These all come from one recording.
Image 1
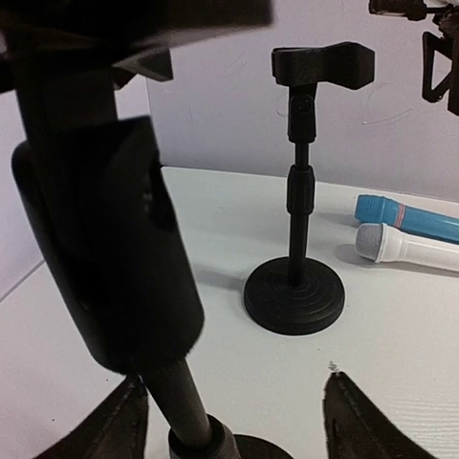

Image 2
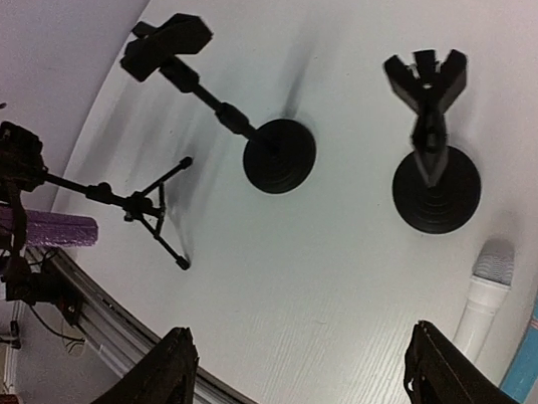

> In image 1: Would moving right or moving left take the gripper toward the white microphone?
right
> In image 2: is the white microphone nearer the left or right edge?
right
